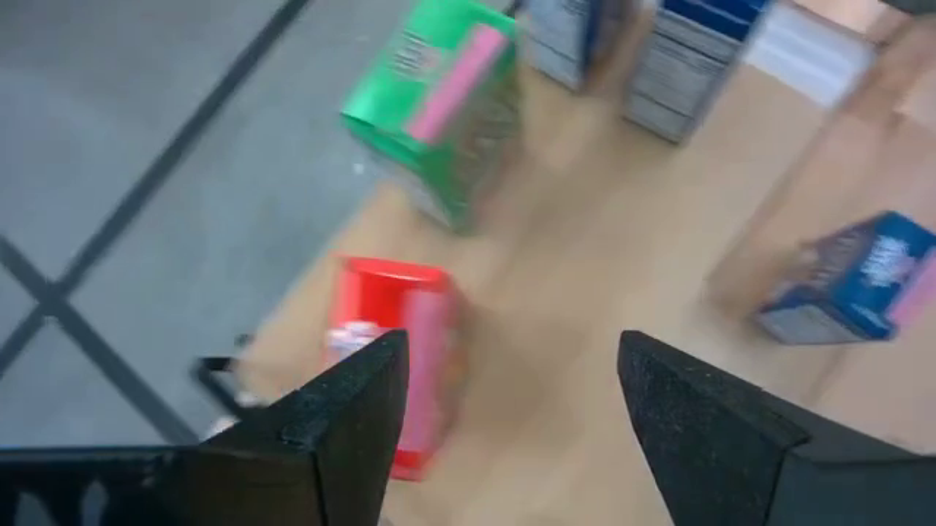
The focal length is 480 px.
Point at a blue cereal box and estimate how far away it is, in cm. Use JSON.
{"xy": [853, 292], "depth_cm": 27.9}
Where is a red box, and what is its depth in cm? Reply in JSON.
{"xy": [395, 294], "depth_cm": 17.0}
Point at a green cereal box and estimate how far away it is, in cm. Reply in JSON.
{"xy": [430, 111], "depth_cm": 18.0}
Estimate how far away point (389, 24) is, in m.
1.471
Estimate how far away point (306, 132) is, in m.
1.440
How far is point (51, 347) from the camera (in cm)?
143.5
